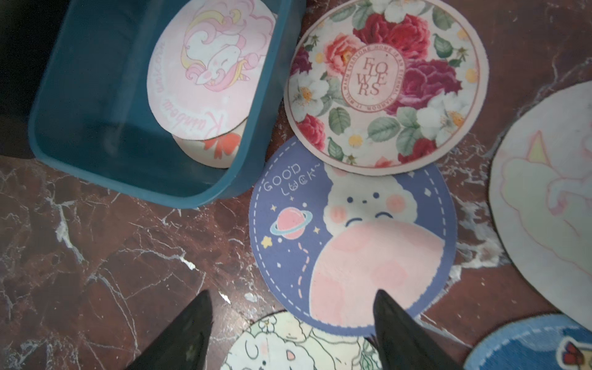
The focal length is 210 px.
The gripper should back off from the rose-printed coaster at (384, 84); which way should it move sideways?
Answer:
left
Which way do you shift the gripper sideways to narrow the gap between it and the pink unicorn coaster at (208, 70)?
Answer:
left
Which vertical direction in image space decreases the gripper's distance from the rose-printed coaster at (384, 84)?
Answer:
up
